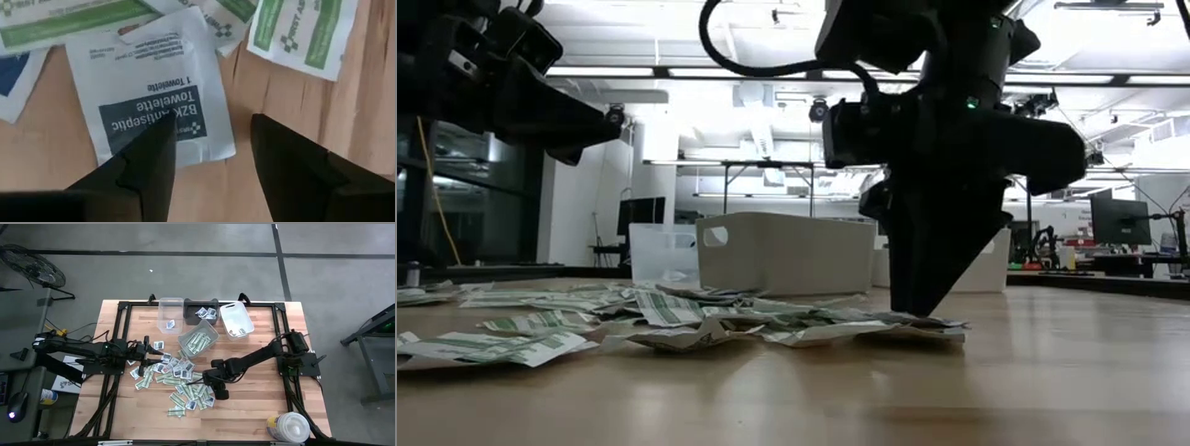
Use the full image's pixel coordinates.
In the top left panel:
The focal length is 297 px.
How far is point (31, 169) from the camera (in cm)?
9.3
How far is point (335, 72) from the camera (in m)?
0.090
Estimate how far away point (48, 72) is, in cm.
9.0
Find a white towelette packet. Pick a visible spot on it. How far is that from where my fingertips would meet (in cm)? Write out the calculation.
Where the fingertips would meet: at (217, 124), depth ≈ 10.9 cm
White towelette packet: at (152, 96), depth ≈ 9.0 cm
Forward = object depth − fingertip depth = 9.0 − 10.9 = -1.9 cm
Right of the fingertips ≈ -2.2 cm
Down from the fingertips ≈ -1.2 cm
Straight-line distance = √(forward² + right² + down²) = √((-1.9)² + (-2.2)² + (-1.2)²) = 3.1 cm
